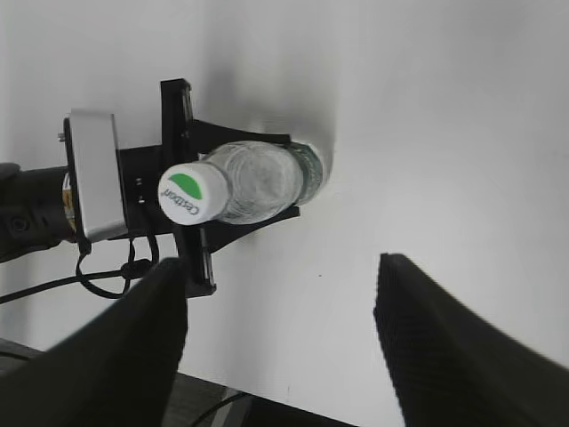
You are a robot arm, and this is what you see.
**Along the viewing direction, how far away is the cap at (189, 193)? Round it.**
About 0.22 m.

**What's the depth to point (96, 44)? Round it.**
About 0.44 m.

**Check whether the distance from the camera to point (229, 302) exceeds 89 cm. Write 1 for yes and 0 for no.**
0

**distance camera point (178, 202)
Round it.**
About 0.22 m.

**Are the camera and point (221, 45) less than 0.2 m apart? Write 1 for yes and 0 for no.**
0

